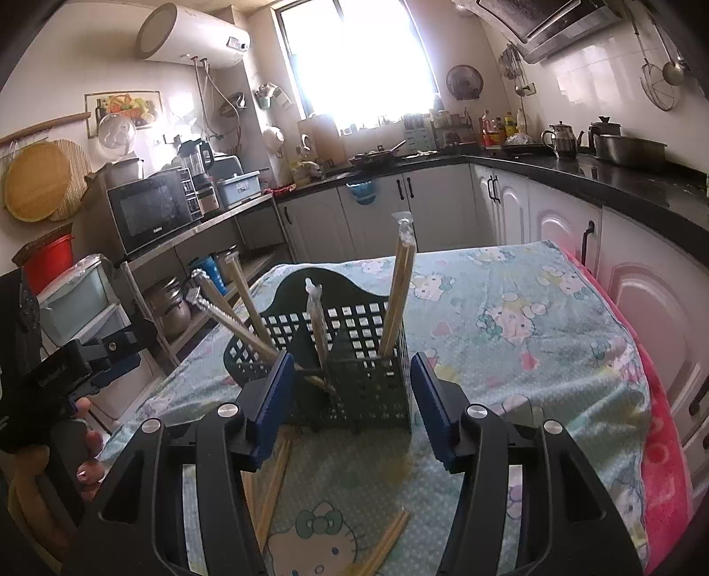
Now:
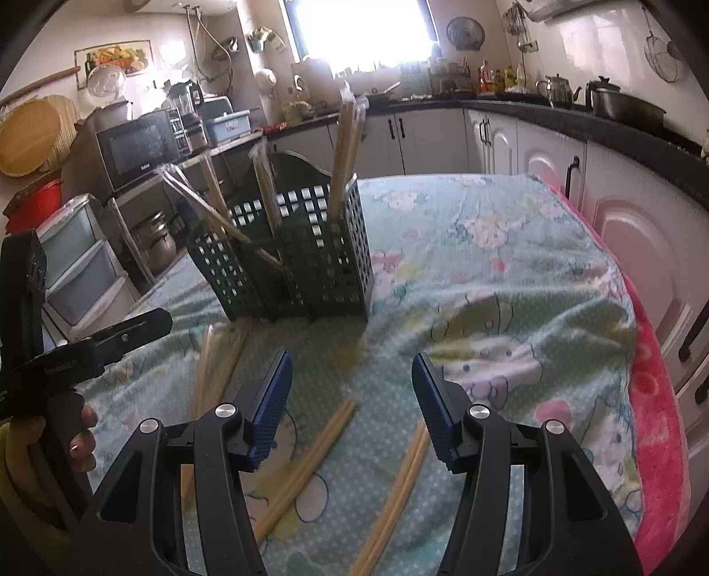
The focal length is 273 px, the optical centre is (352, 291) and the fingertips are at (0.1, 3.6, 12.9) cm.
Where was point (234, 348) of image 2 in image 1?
[279, 458]
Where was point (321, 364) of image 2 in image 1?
[372, 478]
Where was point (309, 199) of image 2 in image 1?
[350, 316]
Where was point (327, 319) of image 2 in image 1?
[371, 432]
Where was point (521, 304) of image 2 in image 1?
[551, 406]
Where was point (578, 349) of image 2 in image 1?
[600, 441]
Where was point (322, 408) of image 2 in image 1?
[378, 519]
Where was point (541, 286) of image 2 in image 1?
[568, 380]
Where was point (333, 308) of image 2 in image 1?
[377, 422]
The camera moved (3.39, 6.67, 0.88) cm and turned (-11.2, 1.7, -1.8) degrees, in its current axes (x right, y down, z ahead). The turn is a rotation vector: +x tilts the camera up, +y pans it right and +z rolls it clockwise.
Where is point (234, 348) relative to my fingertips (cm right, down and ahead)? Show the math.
Same point in image 1: (279, 458)
Lens distortion: too large to triangulate
Depth by eye ≈ 26.6 cm
Right of the camera ≈ -12.5 cm
Down from the camera ≈ 6.0 cm
Offset = (right, down, depth) − fingertips = (-12.5, 6.0, 26.6) − (0.1, 3.6, 12.9) = (-12.6, 2.4, 13.7) cm
Would closing now pinch that exact spot? no
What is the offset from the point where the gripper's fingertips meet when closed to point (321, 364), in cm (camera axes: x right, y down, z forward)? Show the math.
Same point in image 1: (372, 478)
Lens distortion: too large to triangulate
Depth by eye ≈ 23.0 cm
Right of the camera ≈ -2.7 cm
Down from the camera ≈ 6.3 cm
Offset = (right, down, depth) − fingertips = (-2.7, 6.3, 23.0) − (0.1, 3.6, 12.9) = (-2.8, 2.7, 10.1) cm
Would closing now pinch that exact spot? no
